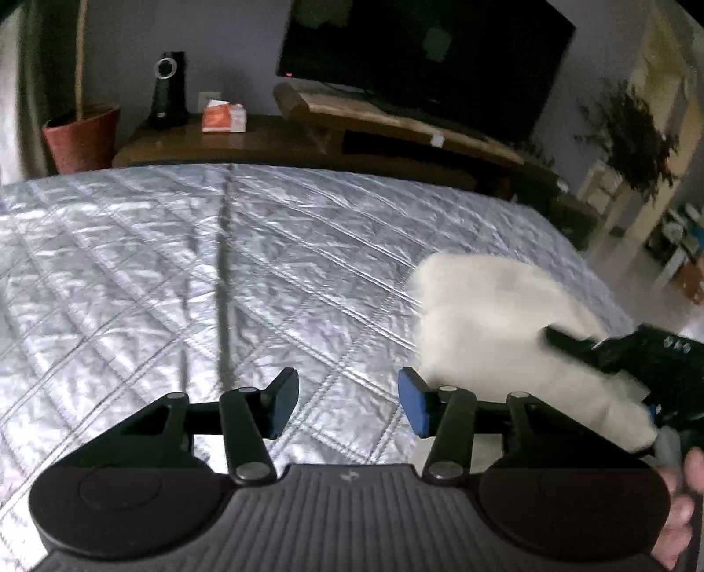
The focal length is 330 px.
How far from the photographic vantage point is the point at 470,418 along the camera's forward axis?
3.30 inches

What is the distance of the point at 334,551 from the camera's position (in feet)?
0.130

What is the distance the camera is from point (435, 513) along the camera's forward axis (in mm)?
47

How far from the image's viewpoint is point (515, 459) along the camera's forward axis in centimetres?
6.1

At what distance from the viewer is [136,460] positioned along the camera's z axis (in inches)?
2.18

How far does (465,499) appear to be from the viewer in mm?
50

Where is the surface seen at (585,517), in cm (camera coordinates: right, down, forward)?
(4.1, 3.8, 3.8)

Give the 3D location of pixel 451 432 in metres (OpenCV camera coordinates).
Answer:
(0.025, 0.033, 0.076)

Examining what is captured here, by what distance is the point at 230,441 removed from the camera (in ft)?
0.233

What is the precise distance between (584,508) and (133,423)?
4.24 inches

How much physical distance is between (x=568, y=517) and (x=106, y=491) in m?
0.085

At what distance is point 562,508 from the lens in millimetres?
42

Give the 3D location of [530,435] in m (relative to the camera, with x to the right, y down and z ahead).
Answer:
(0.044, 0.034, 0.069)

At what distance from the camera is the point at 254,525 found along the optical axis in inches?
1.73

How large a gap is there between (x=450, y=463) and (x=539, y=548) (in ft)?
0.096

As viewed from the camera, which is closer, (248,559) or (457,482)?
(248,559)
